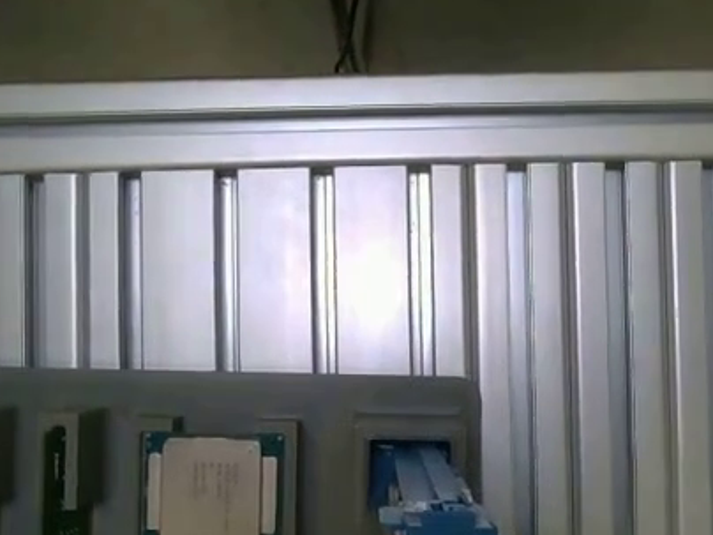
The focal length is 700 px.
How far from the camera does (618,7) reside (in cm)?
114.7

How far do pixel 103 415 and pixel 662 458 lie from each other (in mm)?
222

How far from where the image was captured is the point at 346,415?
267 mm

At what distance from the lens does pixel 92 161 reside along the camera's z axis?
291 mm

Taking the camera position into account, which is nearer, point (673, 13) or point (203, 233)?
point (203, 233)

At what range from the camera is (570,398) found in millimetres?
271

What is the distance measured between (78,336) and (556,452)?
19.8 centimetres

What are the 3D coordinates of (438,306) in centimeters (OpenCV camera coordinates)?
(3.3, 1.6, 27.8)

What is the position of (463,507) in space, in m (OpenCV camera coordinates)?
(0.022, 0.050, 0.139)

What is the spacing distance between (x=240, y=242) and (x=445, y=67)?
36.88 inches

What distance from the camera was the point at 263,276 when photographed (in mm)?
283

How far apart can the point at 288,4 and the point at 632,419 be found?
105.5 centimetres

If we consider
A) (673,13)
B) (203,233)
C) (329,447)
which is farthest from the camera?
(673,13)

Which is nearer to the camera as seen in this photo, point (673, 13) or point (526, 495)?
point (526, 495)

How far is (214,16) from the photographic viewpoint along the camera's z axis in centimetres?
118.1

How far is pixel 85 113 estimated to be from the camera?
0.961ft

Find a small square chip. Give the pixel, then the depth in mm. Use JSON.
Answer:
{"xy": [210, 497], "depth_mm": 253}

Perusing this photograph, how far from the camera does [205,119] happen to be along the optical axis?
11.55 inches
